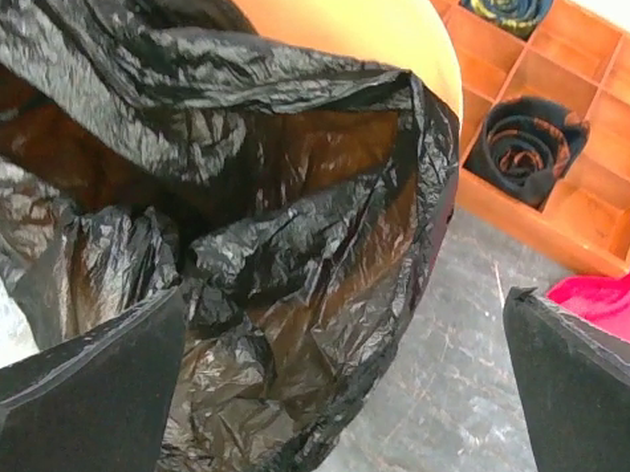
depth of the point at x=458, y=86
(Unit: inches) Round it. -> It's about 11in away.
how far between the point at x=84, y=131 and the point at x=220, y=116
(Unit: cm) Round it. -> They're about 6cm apart.
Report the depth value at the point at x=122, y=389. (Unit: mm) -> Roughly 110mm from the viewpoint.
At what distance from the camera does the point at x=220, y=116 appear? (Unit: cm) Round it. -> Somewhere near 26cm.
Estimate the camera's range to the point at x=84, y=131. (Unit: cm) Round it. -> About 26cm from the camera.
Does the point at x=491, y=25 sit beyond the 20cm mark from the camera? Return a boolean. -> True
